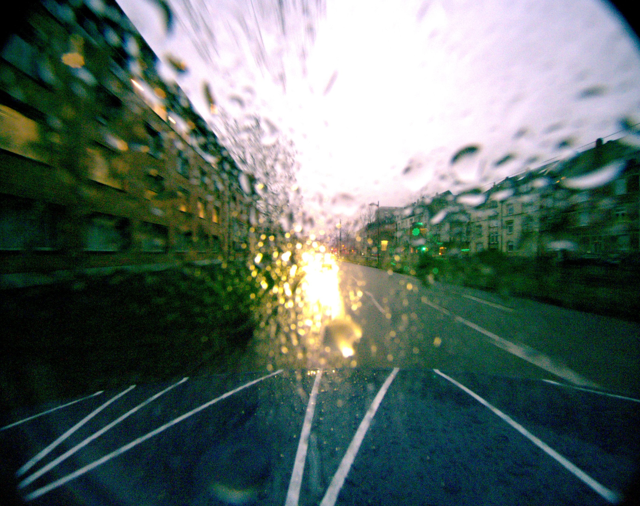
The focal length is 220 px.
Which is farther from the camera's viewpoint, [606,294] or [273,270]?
[273,270]

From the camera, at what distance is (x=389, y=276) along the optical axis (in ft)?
42.1

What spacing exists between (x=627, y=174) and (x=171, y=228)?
50945 mm

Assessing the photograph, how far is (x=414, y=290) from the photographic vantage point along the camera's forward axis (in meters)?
8.55

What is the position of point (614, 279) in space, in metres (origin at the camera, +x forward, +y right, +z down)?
(9.94, 12.99, 1.04)

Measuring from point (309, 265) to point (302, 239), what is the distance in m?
26.9

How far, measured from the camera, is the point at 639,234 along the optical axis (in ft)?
87.7

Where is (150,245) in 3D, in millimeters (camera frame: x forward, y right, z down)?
(15713, -11942, -718)

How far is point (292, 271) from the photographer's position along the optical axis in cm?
1692

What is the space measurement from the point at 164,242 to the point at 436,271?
755 inches

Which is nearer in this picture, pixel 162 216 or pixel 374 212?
pixel 162 216

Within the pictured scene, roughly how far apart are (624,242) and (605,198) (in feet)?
20.4

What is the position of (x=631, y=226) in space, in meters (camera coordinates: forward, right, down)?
(27.33, 37.78, -3.54)

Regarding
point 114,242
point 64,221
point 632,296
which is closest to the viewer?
point 632,296

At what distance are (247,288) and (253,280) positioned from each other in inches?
100

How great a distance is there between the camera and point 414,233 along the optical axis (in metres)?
80.0

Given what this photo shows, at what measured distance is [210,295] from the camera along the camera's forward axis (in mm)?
7941

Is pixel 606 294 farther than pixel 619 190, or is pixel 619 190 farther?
pixel 619 190

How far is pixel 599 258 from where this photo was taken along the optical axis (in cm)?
2199

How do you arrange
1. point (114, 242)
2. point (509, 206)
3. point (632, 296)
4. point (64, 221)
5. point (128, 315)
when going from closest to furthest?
point (128, 315)
point (632, 296)
point (64, 221)
point (114, 242)
point (509, 206)

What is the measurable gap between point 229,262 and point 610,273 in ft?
110

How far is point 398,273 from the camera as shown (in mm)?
14324

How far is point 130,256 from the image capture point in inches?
529
